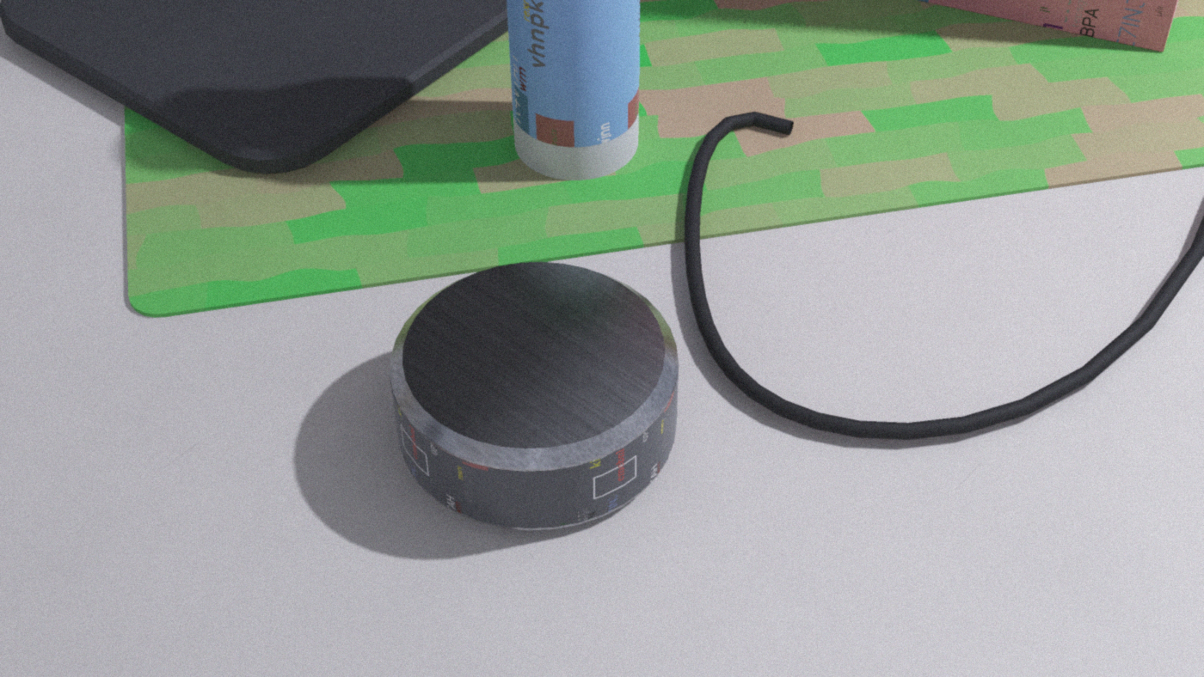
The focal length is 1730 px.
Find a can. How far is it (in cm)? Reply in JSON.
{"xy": [535, 395], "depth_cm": 49.5}
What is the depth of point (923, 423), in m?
0.524
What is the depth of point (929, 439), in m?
0.529
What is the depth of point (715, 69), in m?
0.661
